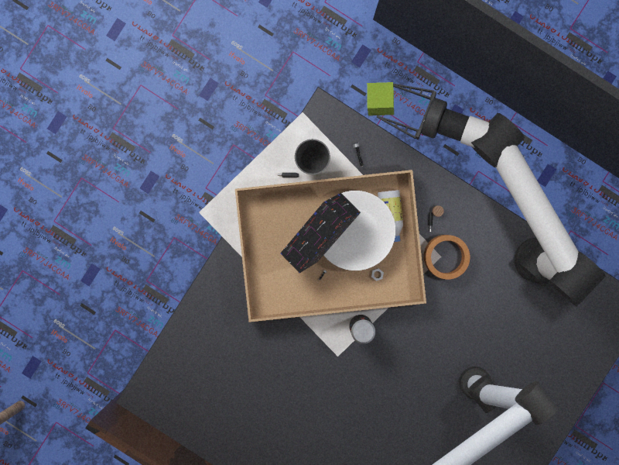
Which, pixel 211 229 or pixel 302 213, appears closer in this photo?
pixel 302 213

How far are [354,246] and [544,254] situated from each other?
0.421m

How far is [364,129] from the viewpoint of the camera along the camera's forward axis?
8.309ft

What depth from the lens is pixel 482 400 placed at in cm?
233.6

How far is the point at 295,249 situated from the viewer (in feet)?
7.875

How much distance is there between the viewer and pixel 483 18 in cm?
244.1

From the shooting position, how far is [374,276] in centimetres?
252.0

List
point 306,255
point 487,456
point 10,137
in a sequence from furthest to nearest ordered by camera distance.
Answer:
point 10,137 > point 487,456 > point 306,255

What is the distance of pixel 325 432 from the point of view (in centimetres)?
254.4

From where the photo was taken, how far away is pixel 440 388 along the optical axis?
2.542 m

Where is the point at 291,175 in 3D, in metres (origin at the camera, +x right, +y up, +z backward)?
(-0.042, 0.131, -2.521)

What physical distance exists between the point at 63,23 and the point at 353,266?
129.3 cm

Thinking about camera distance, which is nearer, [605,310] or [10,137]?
[605,310]

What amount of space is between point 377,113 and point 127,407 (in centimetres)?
89.1

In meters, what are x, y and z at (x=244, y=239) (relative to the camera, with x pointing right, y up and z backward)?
(-0.149, -0.017, -2.533)

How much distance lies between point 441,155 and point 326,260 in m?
0.814

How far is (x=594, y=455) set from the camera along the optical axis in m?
3.223
